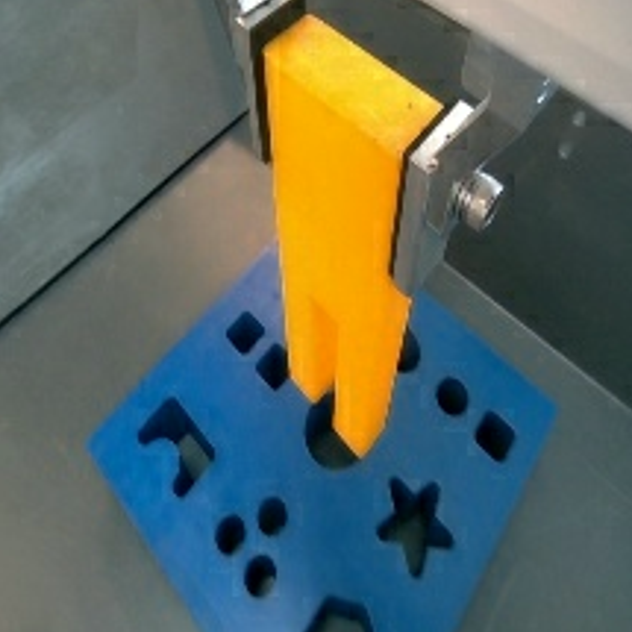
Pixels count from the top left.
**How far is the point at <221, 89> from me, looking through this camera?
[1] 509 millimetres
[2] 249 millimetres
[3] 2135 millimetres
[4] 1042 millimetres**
1

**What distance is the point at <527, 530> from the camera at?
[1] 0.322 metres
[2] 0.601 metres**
1

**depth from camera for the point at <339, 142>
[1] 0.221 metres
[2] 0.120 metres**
2

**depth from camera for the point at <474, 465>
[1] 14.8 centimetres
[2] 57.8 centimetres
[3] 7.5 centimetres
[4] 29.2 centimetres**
4

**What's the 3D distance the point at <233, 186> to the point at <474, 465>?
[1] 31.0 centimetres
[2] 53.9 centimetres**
1

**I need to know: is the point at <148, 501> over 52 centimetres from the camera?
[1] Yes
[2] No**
2

